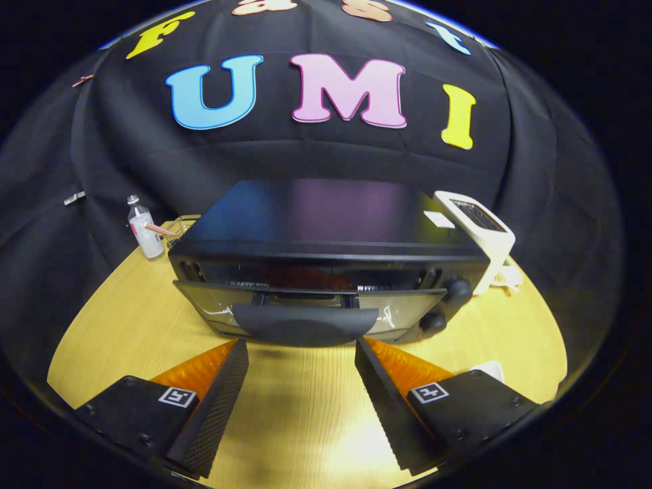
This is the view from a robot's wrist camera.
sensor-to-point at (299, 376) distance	23.8 cm
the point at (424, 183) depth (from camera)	69.8 cm
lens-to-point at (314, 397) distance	21.2 cm
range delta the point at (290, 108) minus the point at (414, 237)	31.5 cm
